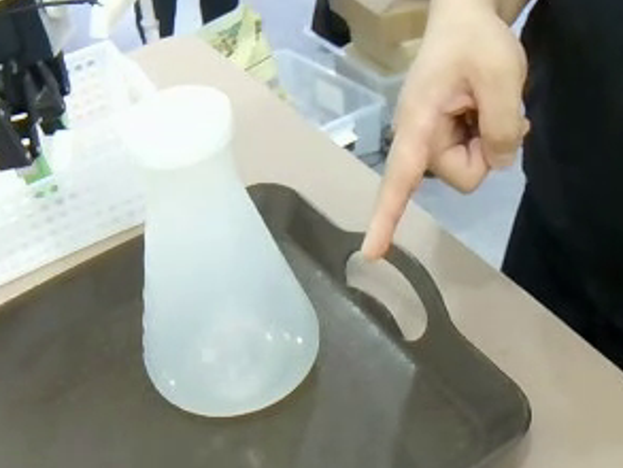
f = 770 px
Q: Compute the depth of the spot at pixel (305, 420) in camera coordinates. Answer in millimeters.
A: 421 mm.
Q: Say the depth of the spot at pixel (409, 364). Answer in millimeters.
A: 443 mm.
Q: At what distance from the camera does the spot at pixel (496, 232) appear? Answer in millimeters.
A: 1852 mm.
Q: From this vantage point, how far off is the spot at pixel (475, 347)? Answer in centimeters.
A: 41.2 cm.
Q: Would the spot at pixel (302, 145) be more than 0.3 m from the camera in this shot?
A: Yes.
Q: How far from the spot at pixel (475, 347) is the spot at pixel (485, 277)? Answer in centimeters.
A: 9.7 cm.
